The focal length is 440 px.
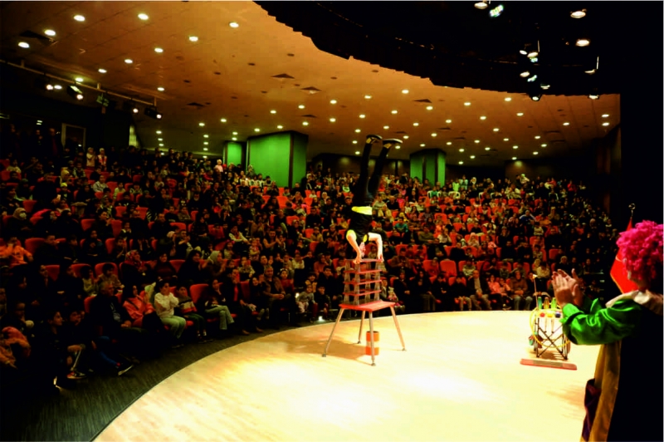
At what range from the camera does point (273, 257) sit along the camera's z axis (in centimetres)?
773

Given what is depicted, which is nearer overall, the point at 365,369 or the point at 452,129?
the point at 365,369

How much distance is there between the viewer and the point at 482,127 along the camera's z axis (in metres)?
14.0

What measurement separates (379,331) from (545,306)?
7.37 feet

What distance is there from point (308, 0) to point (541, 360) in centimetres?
554

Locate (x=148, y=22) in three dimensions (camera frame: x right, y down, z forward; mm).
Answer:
(-2938, -3163, 7035)

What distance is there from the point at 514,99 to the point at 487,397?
884 cm

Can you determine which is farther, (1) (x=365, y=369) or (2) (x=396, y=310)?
(2) (x=396, y=310)

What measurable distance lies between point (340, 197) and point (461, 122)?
4.36 meters

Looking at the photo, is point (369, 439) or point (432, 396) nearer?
point (369, 439)

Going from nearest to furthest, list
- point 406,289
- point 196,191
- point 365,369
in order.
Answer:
point 365,369, point 406,289, point 196,191

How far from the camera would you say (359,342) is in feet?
17.9

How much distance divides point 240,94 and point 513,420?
32.0ft

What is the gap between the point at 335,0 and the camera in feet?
22.5

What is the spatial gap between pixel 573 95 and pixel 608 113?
3605 mm

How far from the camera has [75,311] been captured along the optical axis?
426 centimetres

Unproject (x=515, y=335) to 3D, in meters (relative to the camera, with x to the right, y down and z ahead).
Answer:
(2.53, 1.58, 6.08)

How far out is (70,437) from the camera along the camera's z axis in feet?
9.62

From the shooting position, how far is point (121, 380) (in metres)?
4.08

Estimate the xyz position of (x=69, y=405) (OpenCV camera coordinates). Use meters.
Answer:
(-2.06, 1.45, 3.45)

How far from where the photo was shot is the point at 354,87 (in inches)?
404

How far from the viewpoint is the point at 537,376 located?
427 cm

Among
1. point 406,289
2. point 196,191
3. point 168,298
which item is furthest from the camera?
point 196,191
